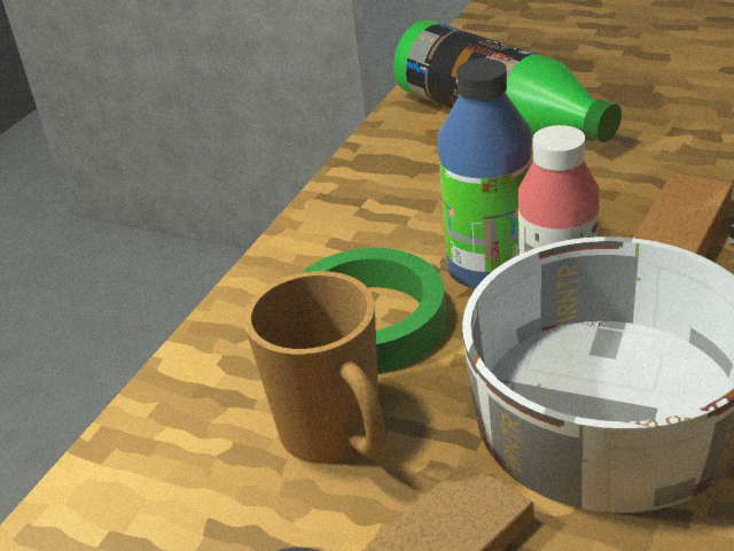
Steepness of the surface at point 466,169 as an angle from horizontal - 90 degrees
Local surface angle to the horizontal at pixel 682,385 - 0 degrees
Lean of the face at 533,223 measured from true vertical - 1 degree
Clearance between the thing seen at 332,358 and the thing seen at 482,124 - 5 inches
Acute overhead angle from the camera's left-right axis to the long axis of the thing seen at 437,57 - 47 degrees
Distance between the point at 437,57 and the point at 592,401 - 15 inches
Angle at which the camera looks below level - 36 degrees
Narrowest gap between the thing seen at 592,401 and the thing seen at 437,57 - 7 inches
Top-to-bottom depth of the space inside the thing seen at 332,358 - 3 inches
